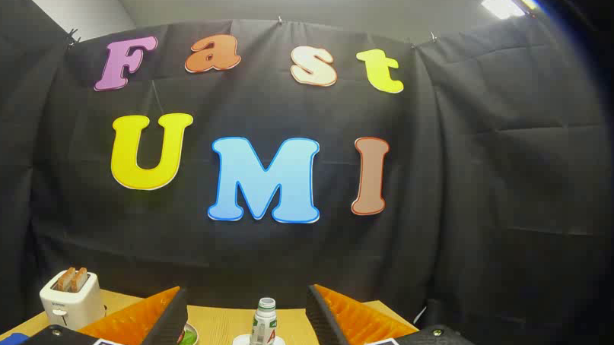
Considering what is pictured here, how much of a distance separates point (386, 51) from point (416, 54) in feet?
0.490

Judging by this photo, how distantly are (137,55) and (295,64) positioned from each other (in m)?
0.613

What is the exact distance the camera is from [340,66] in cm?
84.3

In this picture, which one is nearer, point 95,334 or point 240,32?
point 95,334

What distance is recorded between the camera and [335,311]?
11.0 cm

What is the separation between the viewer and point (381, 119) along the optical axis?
2.777 ft

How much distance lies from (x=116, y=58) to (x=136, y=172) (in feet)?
1.902

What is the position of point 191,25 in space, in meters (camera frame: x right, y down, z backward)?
(-0.408, -0.698, -0.756)

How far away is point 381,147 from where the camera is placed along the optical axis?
2.736ft

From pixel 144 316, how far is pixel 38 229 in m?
1.110

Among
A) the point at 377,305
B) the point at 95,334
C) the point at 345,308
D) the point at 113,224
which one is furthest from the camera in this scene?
the point at 377,305

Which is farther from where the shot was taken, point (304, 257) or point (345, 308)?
point (304, 257)

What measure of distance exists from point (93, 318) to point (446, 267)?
1085mm

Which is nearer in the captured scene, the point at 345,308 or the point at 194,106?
the point at 345,308

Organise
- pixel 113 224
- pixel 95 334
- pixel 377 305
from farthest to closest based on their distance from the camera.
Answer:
pixel 377 305 > pixel 113 224 > pixel 95 334

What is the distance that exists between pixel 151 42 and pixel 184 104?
39.6cm

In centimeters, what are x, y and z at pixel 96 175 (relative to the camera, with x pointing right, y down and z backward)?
(-71.1, -0.4, -63.2)

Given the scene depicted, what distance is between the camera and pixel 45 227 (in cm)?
54.8

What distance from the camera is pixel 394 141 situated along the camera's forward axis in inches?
33.37

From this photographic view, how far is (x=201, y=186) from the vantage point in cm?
70.8

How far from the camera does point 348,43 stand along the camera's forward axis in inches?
34.11

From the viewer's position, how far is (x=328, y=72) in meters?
0.832

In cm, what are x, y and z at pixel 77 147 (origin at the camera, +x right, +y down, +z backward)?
(-81.8, -13.2, -62.0)
